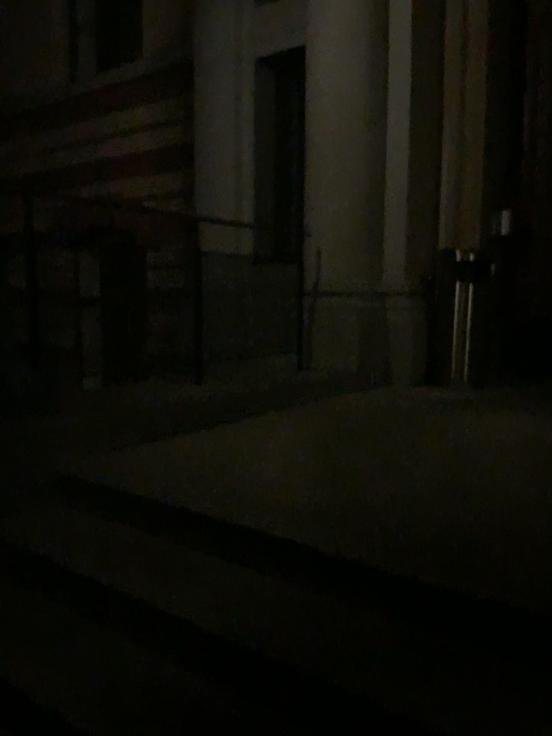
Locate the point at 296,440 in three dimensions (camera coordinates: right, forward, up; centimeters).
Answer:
(10, 298, -38)

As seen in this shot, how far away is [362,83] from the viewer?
4664 millimetres

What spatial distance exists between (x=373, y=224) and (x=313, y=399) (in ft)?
5.61

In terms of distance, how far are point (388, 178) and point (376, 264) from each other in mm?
659

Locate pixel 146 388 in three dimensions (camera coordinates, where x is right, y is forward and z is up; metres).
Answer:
(-0.67, 3.24, -0.15)

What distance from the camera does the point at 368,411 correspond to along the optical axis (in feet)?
12.0

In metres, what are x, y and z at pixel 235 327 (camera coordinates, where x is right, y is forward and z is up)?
(-0.26, 4.11, 0.21)

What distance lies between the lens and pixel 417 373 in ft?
15.3

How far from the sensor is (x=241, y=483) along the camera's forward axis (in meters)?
2.29

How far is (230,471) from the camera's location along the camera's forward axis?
2459 millimetres

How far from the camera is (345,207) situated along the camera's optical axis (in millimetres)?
4715

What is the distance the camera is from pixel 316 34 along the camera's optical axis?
453cm

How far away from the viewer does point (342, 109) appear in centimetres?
462

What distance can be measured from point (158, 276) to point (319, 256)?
160 centimetres

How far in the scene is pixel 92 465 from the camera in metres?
2.55
